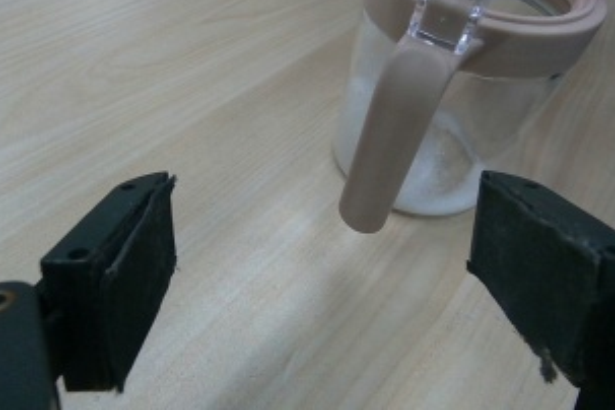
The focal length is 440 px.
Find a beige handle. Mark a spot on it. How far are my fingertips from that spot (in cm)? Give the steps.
Where the fingertips would meet: at (327, 196), depth ≈ 11.4 cm
Beige handle: at (423, 63), depth ≈ 12.0 cm
Ahead = object depth - fingertip depth = 12.0 - 11.4 = 0.6 cm
Right of the fingertips ≈ 2.6 cm
Down from the fingertips ≈ -3.5 cm
Straight-line distance = sqrt(ahead^2 + right^2 + down^2) = sqrt(0.6^2 + 2.6^2 + (-3.5)^2) = 4.4 cm
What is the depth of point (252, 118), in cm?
22.9
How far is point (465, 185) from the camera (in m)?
0.186
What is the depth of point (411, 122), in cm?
12.6
